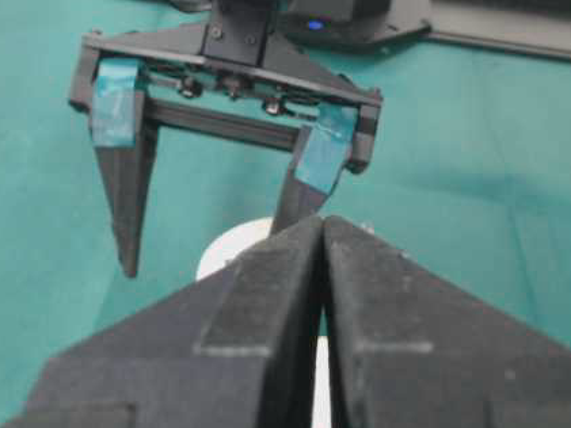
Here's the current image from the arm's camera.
What's the spatial distance between pixel (113, 79) and pixel (341, 207), in centimetres? A rough figure will do. Answer: 24cm.
What's the distance to pixel (440, 151) from the camera position, in centimetres? A rough figure will do. Answer: 66cm.
Tell me the distance from the viewpoint to pixel (385, 44). Report lengths in centimetres. A rough figure will do. Answer: 79cm.
How far is it from pixel (365, 298) over to pixel (468, 234), in centimetres? A rough figure will do. Answer: 49cm.
How much farther than pixel (365, 298) is pixel (341, 207) from the camera, in centimetres? A rough figure will do. Answer: 48cm.
Say the depth of pixel (506, 69). Report lengths in centimetres. A rough figure will do. Answer: 79cm.
